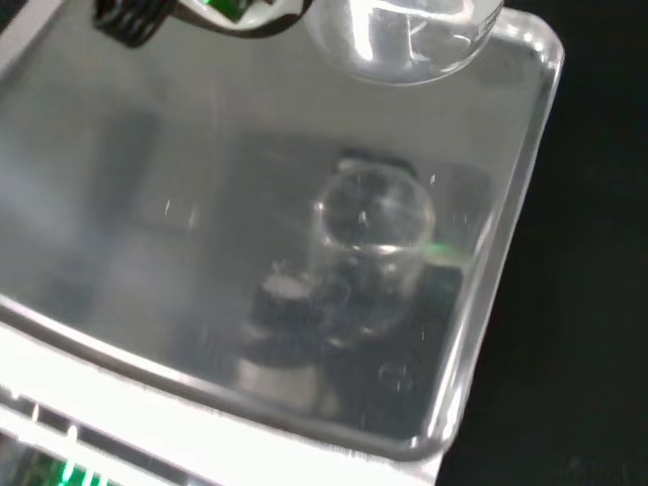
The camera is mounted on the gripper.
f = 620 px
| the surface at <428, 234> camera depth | 0.269 metres. |
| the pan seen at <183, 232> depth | 0.270 metres. |
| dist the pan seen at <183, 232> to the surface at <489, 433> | 0.150 metres. |
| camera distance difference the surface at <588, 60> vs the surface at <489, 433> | 0.078 metres. |
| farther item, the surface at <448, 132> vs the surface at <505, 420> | The surface at <448, 132>. |
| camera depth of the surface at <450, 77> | 0.307 metres. |
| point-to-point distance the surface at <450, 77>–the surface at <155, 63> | 0.147 metres. |
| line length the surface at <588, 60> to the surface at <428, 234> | 0.132 metres. |
